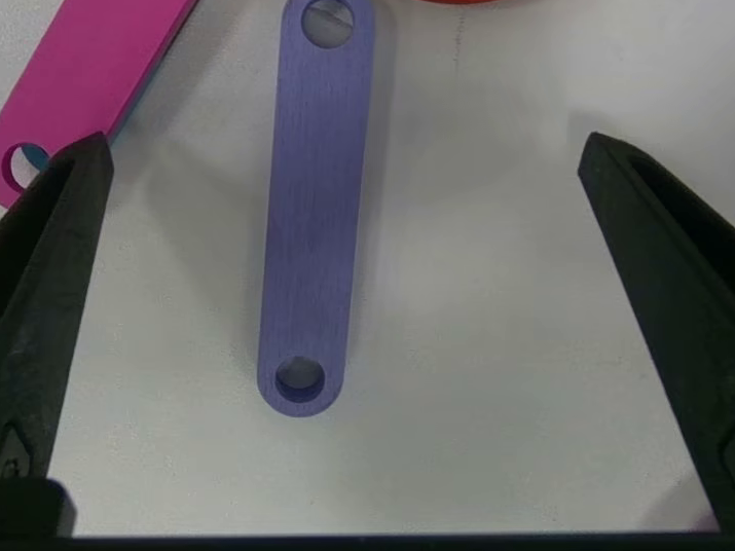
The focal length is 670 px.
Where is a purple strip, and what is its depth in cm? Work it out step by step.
Position in the image: (324, 82)
Opposite edges: (269, 194), (359, 200)
Size in pixels = √((359 - 269)² + (200 - 194)²) = 90 px
Real size ≈ 1.8 cm
Depth = focal length · real size / size in pixels = 670 · 1.8 / 90 = 13.4 cm
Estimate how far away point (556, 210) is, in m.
0.14
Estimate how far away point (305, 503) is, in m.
0.15
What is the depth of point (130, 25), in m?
0.12
